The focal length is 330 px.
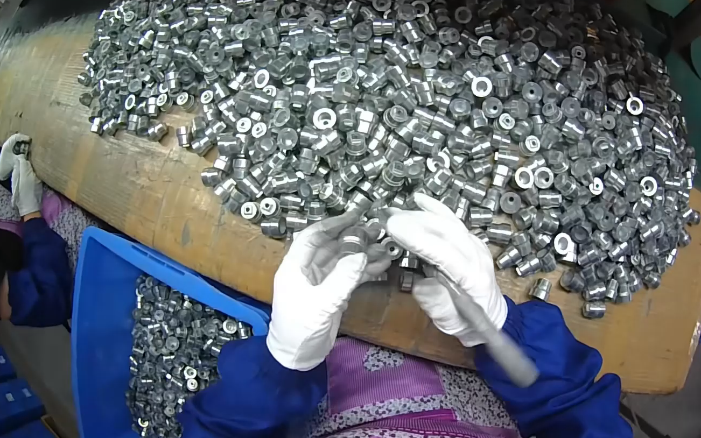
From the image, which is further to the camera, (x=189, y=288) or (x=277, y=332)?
(x=189, y=288)

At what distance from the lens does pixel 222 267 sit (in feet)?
1.235

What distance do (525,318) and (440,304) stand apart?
127 millimetres

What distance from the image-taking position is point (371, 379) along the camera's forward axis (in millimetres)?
394

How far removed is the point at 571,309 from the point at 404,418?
0.238m

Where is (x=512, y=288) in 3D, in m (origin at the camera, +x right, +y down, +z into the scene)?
(0.180, 0.079, 0.333)

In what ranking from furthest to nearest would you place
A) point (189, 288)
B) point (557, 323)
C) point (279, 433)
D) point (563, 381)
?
point (189, 288)
point (279, 433)
point (557, 323)
point (563, 381)

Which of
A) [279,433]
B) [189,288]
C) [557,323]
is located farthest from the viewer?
[189,288]

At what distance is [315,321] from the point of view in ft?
0.798

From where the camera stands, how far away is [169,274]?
1.227 feet

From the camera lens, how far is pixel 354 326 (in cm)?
35.3

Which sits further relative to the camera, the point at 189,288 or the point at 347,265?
the point at 189,288

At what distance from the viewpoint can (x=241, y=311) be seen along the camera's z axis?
14.28 inches

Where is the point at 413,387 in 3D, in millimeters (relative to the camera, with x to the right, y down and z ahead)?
(76, 214, 374)

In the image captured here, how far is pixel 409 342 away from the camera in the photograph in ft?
1.143

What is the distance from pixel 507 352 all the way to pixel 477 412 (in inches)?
8.70

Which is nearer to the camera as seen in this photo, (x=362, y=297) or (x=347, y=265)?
(x=347, y=265)

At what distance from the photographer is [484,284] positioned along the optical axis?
230 millimetres

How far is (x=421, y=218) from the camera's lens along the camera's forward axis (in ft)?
0.814

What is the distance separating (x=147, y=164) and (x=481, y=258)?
0.443 metres

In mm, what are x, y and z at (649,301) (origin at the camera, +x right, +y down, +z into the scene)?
(408, 119, 304)

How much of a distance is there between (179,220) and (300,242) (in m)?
0.226

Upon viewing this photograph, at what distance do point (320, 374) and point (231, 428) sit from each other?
109 mm
